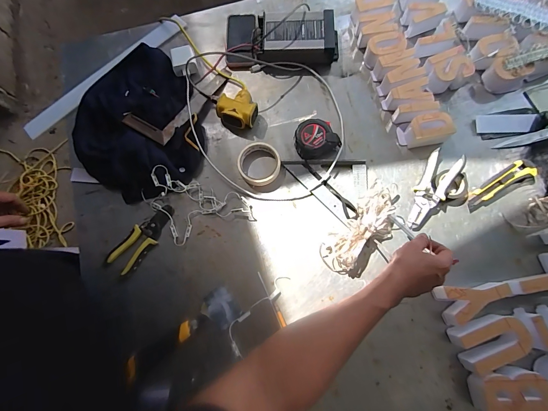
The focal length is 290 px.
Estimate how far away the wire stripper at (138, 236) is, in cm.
58.9
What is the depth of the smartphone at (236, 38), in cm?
69.7
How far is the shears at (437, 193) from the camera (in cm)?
58.0
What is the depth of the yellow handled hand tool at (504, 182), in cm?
58.6
